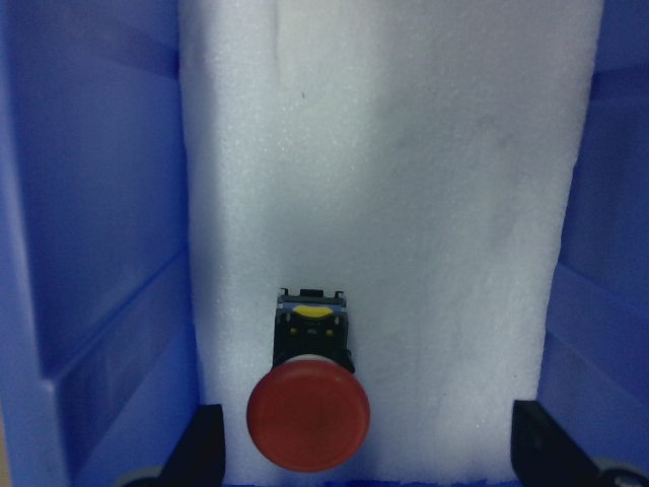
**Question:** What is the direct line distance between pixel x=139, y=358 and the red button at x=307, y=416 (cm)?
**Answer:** Approx. 6.4 centimetres.

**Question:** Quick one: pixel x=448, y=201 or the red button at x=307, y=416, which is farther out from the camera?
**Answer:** Pixel x=448, y=201.

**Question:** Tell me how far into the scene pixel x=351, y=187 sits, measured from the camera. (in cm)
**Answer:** Approx. 20.4 centimetres.

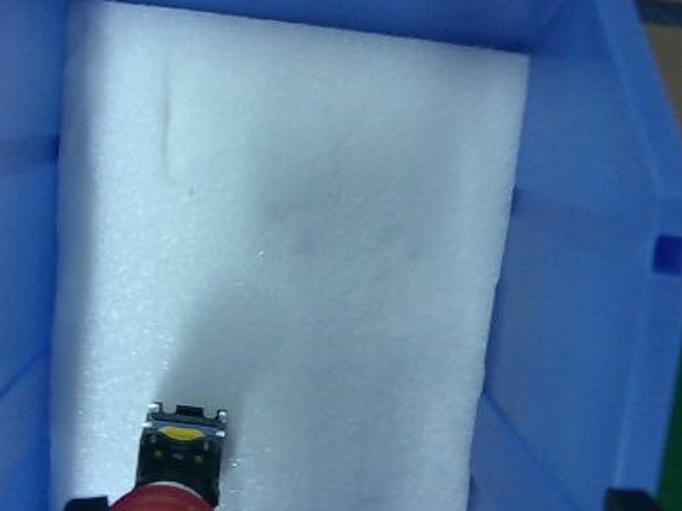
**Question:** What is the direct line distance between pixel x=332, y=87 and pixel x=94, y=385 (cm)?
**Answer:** Approx. 14.7 centimetres.

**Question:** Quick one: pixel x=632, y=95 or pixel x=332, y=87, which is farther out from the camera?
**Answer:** Pixel x=332, y=87.

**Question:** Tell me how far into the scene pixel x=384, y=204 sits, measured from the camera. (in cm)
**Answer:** Approx. 30.5 centimetres.

